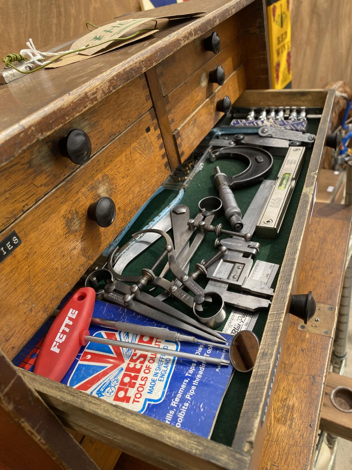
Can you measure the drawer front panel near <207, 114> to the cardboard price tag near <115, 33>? ~18.7 centimeters
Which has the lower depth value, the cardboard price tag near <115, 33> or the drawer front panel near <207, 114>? the cardboard price tag
